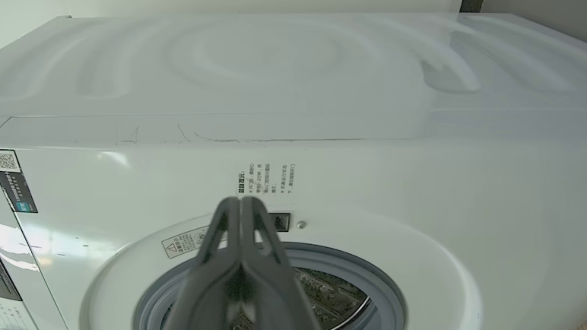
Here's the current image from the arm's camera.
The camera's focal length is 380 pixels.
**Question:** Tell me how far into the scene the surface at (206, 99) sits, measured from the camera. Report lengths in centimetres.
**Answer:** 35.5 centimetres

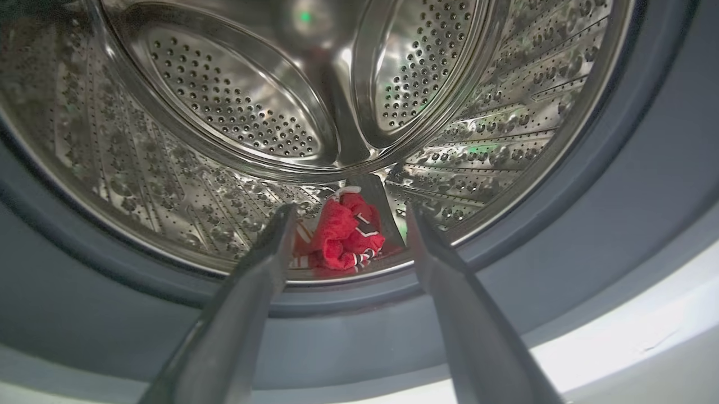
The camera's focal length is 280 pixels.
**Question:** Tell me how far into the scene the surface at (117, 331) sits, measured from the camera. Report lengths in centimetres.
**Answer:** 13.5 centimetres

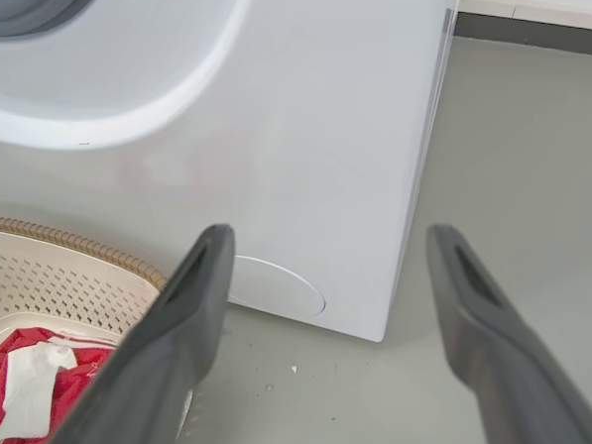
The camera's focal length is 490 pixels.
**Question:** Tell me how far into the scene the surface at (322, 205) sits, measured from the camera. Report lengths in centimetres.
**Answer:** 32.1 centimetres

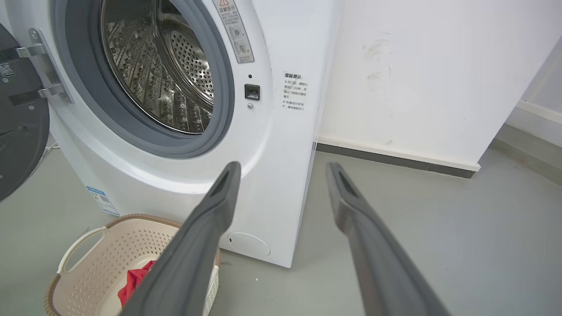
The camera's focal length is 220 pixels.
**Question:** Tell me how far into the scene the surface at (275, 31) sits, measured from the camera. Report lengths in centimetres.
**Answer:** 24.4 centimetres

